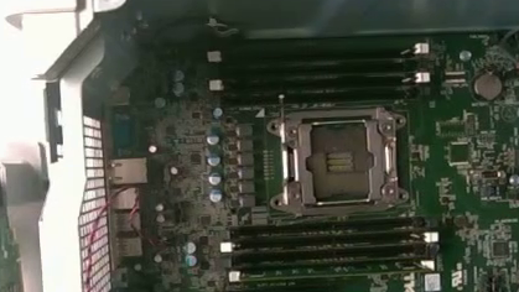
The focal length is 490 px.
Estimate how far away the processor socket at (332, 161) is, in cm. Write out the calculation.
Physical size ≈ 8.3 cm
Edges: (282, 163), (395, 159)
Size in the image = √((395 - 282)² + (163 - 159)²) = 113 px
Distance = focal length × physical size / size in the image = 490 × 8.3 / 113 = 36.0 cm
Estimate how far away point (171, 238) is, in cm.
35.7
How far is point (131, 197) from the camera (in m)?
0.329
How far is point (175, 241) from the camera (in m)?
0.357
